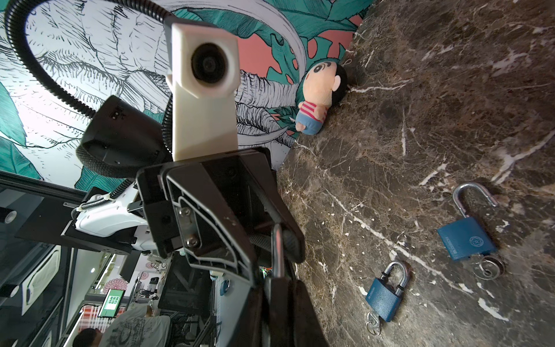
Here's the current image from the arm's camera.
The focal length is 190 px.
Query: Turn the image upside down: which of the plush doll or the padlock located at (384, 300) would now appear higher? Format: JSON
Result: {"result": "the padlock"}
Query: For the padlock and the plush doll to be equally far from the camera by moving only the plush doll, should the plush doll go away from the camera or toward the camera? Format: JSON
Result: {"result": "toward the camera"}
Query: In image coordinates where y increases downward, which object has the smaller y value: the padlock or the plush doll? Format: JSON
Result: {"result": "the plush doll"}
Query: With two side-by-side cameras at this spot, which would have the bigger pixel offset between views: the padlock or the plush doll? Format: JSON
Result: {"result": "the padlock"}
